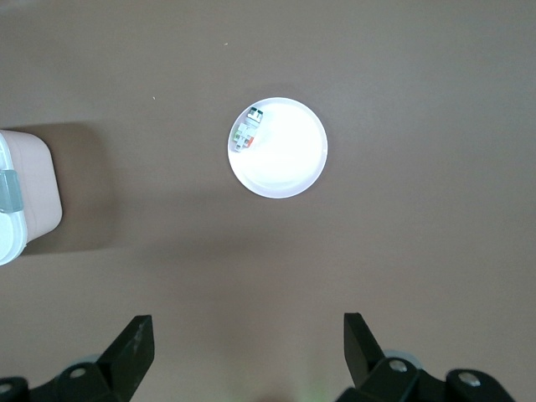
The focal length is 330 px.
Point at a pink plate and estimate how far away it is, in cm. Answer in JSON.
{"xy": [289, 167], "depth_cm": 61.9}
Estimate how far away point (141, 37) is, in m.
0.591
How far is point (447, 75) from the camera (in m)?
0.582
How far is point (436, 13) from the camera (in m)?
0.565
